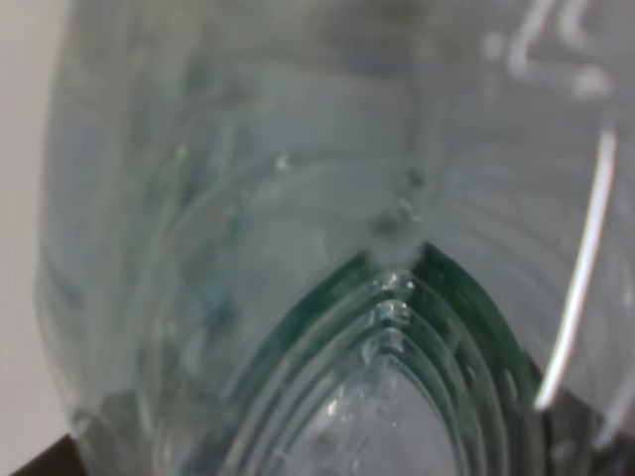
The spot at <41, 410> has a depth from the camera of 257 millimeters.
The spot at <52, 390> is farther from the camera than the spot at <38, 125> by 62 millimeters.
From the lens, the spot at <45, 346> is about 238 millimeters away.
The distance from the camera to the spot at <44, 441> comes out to 268 millimeters.
